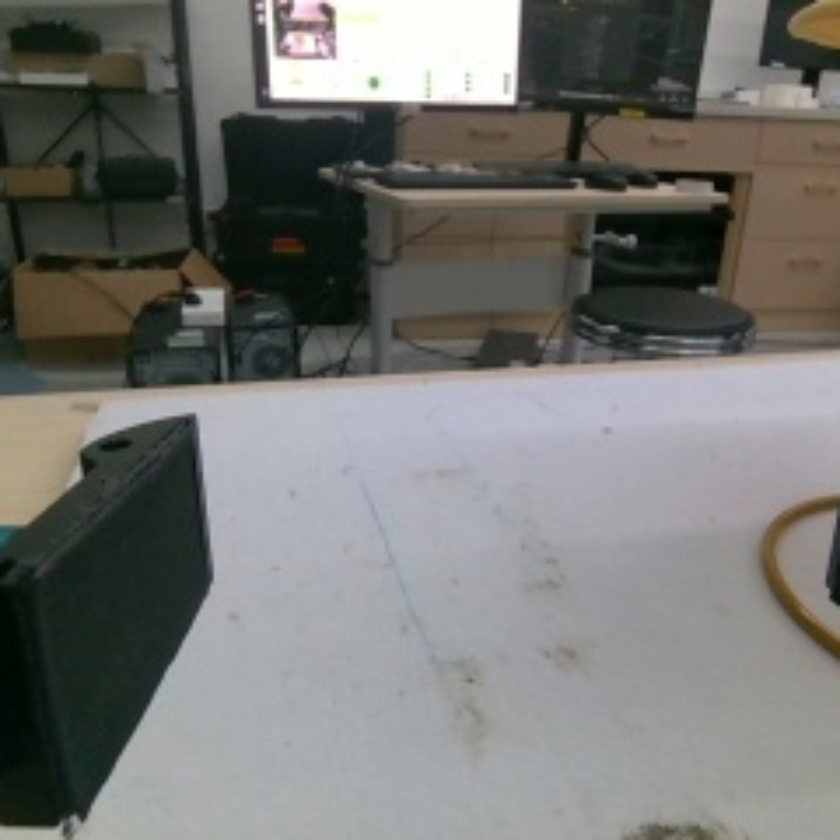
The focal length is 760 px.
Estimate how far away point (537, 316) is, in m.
2.422
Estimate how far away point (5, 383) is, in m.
2.275
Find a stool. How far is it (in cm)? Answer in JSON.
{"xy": [652, 323], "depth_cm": 126.3}
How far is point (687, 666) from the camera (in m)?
0.253
